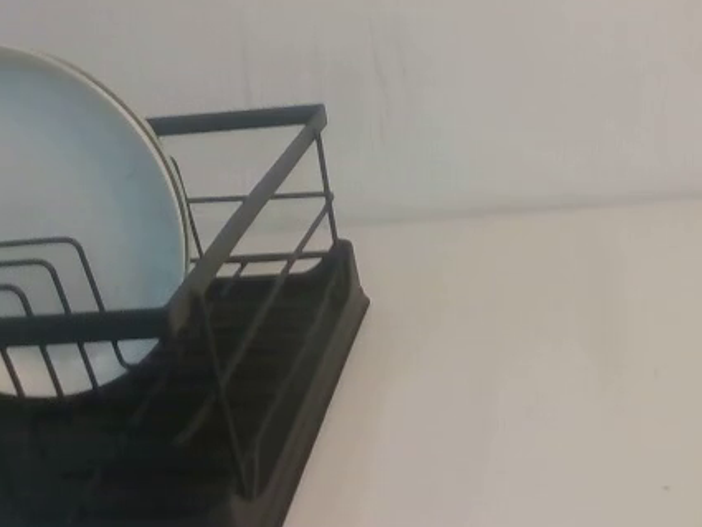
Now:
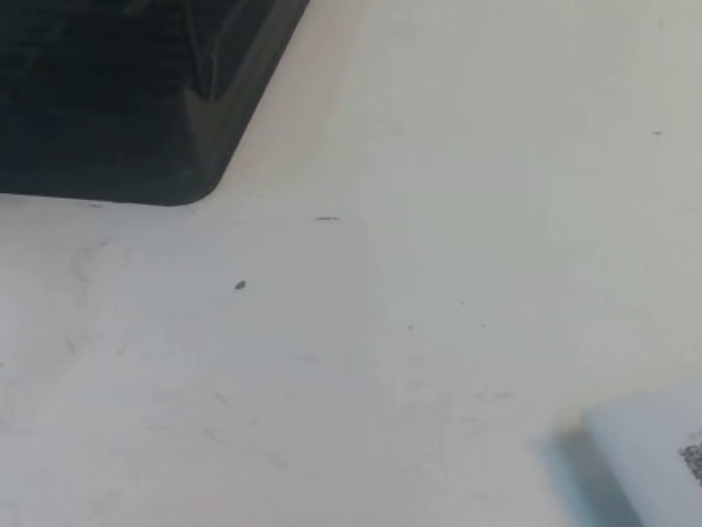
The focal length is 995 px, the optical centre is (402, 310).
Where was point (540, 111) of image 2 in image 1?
[559, 471]
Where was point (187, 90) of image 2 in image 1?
[232, 495]
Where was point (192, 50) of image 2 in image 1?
[235, 457]
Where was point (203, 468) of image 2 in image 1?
out of view
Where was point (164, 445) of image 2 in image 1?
out of view
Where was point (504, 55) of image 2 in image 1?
[520, 416]
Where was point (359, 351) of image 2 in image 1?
out of view
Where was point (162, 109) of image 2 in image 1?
[210, 517]
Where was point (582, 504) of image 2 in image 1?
out of view
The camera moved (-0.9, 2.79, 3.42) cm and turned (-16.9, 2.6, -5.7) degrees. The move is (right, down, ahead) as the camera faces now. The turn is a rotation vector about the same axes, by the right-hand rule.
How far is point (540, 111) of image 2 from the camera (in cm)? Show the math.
Same point in image 1: (559, 471)
Lens distortion: small
Corrected for the turn = (559, 471) rotated by (16.9, -2.6, 5.7) degrees = (510, 188)
Disparity in y = 188 − 111 = 77 px
Pixels from centre = 188 − 310 = -122 px
Depth = (focal length × move down − pixels from centre × move ahead) ÷ disparity = (995 × 2.79 − (-122) × 3.42) ÷ 77 = (2776.05 − (-417.24)) ÷ 77 = 3193.29 ÷ 77 = 41.5 cm
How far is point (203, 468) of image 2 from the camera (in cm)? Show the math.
Same point in image 1: out of view, so can't triangulate
Estimated depth ≈ 28.1 cm
